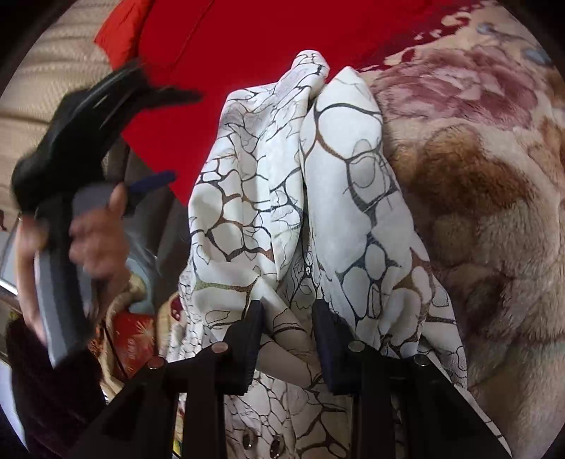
Estimate, in the real 3D scene, the distance from the white shirt seen at (282, 197) to the spot at (219, 161). Measure in millimeters. Answer in JSON.
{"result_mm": 58}
Estimate, in the real 3D scene, the distance from the spot at (201, 359) to the spot at (357, 214). Measure in millimeters. Answer in JSON.
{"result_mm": 85}
Estimate, in the real 3D scene, the distance from the spot at (269, 124) to the spot at (249, 176). Measure in millimeters. Answer in JSON.
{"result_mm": 43}
Estimate, in the real 3D scene, the distance from the spot at (147, 156) to the spot at (301, 298). Measure in millimeters. Answer in JSON.
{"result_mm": 499}
